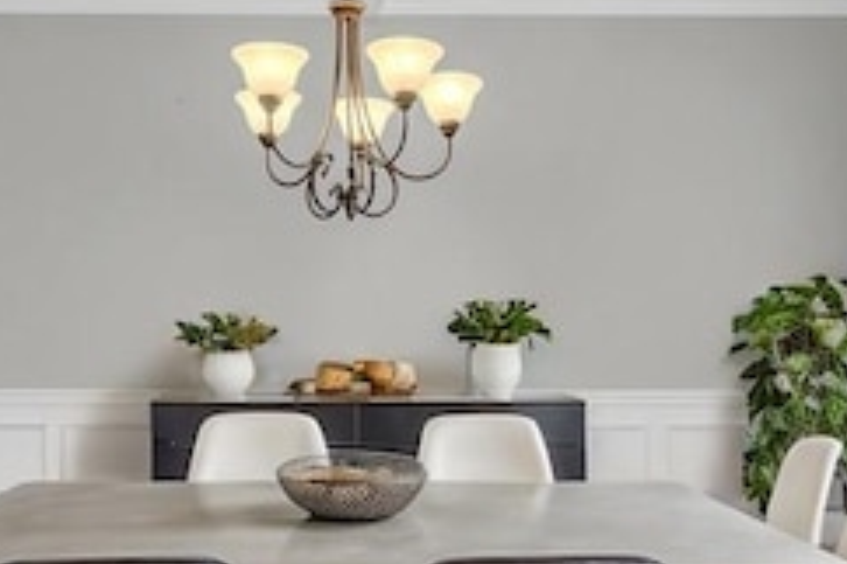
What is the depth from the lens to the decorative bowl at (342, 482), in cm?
240.2
